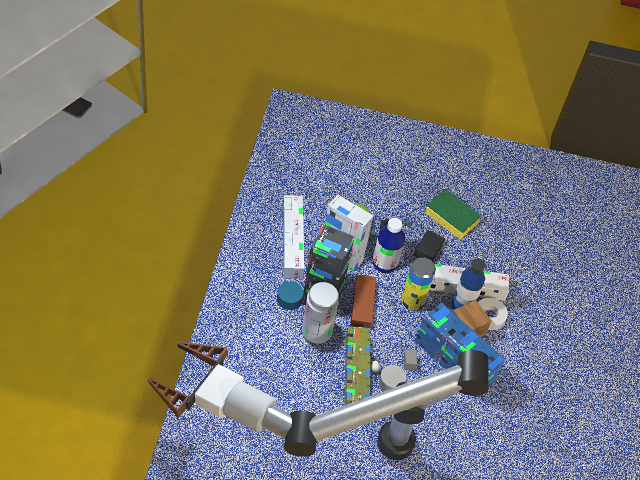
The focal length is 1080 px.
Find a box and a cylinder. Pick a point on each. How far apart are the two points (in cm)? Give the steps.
Box: pixel (357, 364), depth ≈ 221.8 cm
Cylinder: pixel (391, 377), depth ≈ 221.3 cm
Offset across the image ≈ 7.4 cm
Depth offset = 221.8 - 221.3 = 0.5 cm
Distance = √(offset across the image² + depth offset²) = √(7.4² + 0.5²) = 7.4 cm
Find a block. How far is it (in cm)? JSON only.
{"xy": [410, 359], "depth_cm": 225.3}
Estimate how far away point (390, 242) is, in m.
2.321
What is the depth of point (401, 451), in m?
2.117
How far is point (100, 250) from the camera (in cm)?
316.3
